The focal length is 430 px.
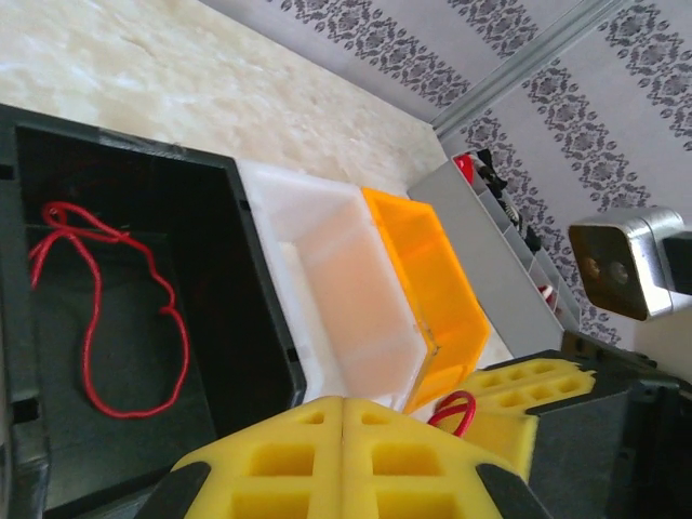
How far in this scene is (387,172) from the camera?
1.950 feet

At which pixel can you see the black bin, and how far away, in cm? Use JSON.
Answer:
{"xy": [265, 293], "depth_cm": 22.4}

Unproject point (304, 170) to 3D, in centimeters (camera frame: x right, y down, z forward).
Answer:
(-3.6, -9.8, 44.9)

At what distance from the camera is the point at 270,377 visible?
0.722 ft

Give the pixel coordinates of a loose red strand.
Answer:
[131,325]

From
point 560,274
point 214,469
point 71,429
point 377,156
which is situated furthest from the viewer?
point 560,274

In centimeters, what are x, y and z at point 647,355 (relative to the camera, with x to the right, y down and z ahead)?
(13.4, 4.0, 18.3)

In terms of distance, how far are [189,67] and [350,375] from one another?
0.315 m

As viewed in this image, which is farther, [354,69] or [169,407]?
[354,69]

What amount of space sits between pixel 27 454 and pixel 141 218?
0.544ft

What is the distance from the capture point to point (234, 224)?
240 mm

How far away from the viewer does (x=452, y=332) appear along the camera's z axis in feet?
1.369

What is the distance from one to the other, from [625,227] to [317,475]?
0.155m

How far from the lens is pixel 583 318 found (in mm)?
684

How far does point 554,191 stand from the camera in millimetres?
721

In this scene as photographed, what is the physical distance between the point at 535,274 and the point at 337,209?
0.392 meters

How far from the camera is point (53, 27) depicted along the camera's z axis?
305mm

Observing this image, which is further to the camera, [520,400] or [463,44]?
[463,44]

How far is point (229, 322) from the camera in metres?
0.241
